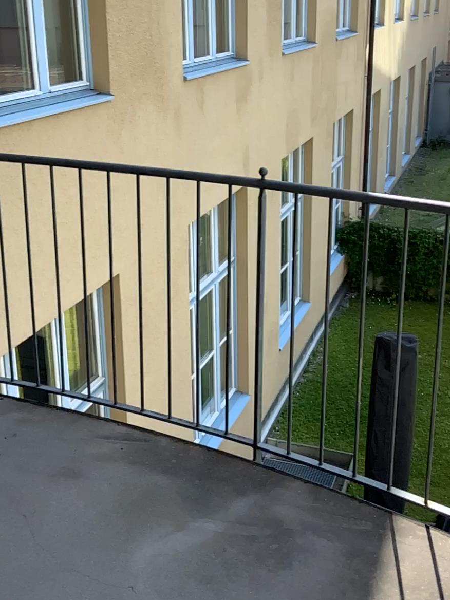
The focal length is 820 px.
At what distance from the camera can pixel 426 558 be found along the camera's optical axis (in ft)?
8.01

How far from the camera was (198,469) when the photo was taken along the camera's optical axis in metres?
2.91

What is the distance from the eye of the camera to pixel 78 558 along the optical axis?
8.07 feet

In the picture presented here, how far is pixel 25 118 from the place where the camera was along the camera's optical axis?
4.62 meters

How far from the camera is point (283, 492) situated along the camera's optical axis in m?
2.76

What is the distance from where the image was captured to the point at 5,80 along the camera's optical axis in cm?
453

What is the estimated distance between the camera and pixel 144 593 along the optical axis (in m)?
2.32

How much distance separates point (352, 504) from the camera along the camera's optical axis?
270cm

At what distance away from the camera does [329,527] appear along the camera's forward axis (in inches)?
102

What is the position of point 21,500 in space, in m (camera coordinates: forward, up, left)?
(2.73, -0.65, 0.67)
